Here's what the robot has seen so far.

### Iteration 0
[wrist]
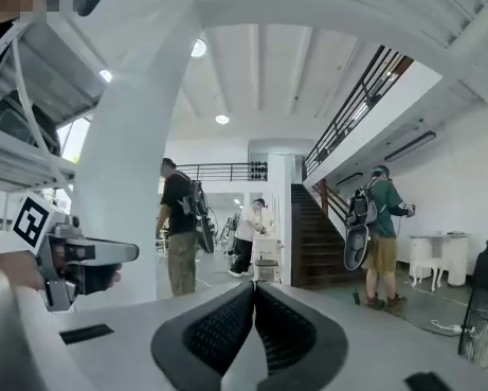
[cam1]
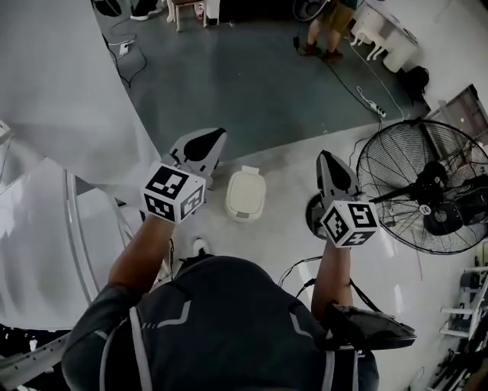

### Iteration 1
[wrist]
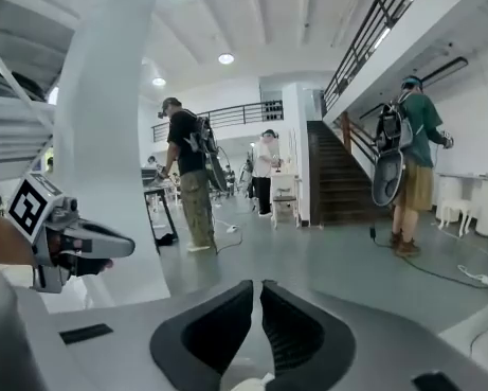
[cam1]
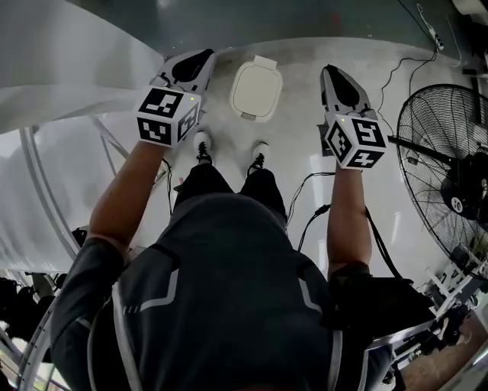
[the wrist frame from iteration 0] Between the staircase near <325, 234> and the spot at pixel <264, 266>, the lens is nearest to the spot at pixel <264, 266>.
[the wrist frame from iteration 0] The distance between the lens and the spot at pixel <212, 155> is 5.96m.
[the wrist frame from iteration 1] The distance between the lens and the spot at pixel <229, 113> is 5.22m.
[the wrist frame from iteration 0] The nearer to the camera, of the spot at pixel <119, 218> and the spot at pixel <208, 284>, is the spot at pixel <119, 218>.
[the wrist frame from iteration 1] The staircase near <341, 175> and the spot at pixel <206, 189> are 2.66m apart.
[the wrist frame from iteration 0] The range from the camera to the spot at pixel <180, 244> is 1.61m.
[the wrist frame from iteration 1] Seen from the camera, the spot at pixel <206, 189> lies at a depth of 1.72m.
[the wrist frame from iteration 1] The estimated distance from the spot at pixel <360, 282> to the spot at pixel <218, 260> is 1.30m.
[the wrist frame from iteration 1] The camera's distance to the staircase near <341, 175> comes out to 2.86m.
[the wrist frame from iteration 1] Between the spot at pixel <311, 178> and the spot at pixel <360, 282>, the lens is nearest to the spot at pixel <360, 282>.
